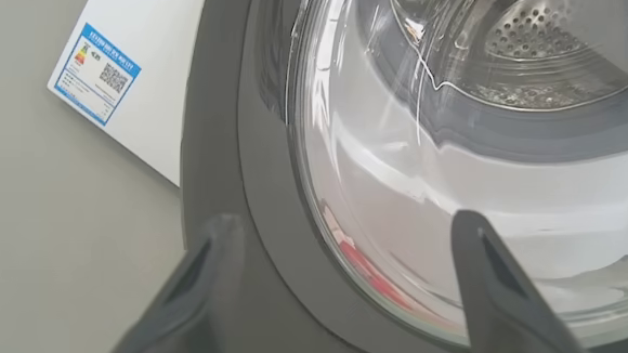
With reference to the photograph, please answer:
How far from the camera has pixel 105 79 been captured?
57.7 cm

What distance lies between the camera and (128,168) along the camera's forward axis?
651mm

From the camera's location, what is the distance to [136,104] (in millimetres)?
587

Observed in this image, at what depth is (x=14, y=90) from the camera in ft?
2.00

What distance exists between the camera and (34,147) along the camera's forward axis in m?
0.59

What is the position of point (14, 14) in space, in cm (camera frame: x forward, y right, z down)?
(65.4, -36.7, -19.9)

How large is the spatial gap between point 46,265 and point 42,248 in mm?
18

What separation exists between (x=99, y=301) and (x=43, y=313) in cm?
5.2

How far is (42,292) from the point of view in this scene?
0.53 m

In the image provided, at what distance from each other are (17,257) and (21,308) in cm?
5.0

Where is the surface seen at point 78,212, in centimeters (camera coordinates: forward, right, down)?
(58.8, -25.3, 3.8)

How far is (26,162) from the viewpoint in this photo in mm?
579

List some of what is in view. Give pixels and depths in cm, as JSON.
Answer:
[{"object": "blue label", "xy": [94, 75], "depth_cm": 57.8}]

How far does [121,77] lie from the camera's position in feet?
1.86
